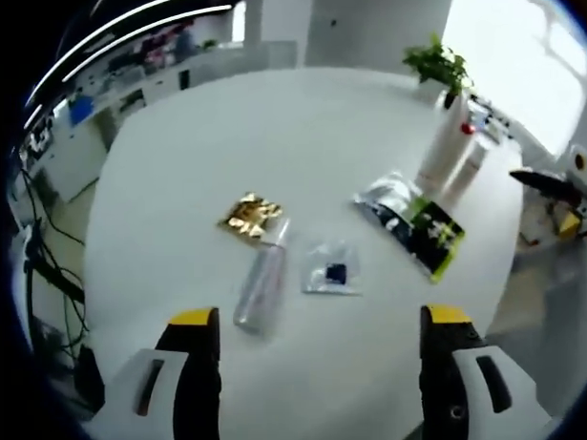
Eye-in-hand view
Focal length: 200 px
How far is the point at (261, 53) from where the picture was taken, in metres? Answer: Depth: 0.826 m.
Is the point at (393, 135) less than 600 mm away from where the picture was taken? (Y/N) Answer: Y
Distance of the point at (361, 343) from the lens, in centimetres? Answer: I'd estimate 15.8 cm.
